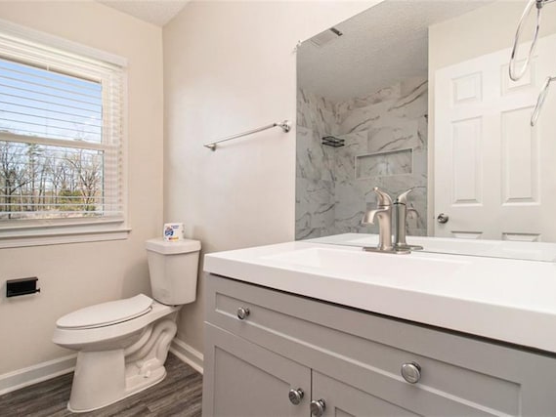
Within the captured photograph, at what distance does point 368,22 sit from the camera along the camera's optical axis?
1.12 metres

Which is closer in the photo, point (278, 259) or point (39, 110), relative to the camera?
point (278, 259)

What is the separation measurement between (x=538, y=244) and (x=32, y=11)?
271cm

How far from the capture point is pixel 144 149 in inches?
86.8

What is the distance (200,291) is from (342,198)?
3.86ft

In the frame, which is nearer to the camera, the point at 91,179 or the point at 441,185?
the point at 441,185

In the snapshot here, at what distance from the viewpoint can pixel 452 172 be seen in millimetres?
944

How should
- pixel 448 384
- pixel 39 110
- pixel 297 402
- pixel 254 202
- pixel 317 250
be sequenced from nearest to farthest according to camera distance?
pixel 448 384, pixel 297 402, pixel 317 250, pixel 254 202, pixel 39 110

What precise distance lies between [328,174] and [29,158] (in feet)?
5.88

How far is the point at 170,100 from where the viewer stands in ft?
7.20

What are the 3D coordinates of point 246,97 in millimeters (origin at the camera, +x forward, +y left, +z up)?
(1571, 165, 597)

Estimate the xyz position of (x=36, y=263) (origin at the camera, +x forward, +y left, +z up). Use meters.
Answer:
(1.79, 1.44, -0.33)

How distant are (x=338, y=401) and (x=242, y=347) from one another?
0.31 m

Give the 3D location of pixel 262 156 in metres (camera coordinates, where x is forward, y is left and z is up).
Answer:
(1.49, 0.08, 0.26)

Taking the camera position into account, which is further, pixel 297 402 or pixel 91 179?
pixel 91 179

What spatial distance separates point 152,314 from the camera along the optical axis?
5.57 ft

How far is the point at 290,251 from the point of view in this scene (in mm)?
1058

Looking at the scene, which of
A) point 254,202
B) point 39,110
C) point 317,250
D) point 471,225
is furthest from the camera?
point 39,110

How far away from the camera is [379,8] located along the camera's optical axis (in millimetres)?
1088

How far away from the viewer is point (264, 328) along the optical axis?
0.77 meters

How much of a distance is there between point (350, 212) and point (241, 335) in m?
0.64

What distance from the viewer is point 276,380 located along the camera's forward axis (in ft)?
2.42

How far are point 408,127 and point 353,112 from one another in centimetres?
25
